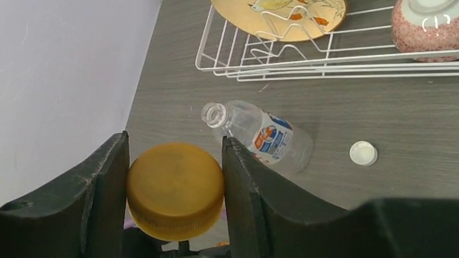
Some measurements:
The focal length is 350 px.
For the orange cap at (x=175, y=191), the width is 3.6 centimeters.
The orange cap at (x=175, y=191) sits 12.9 centimeters from the camera.
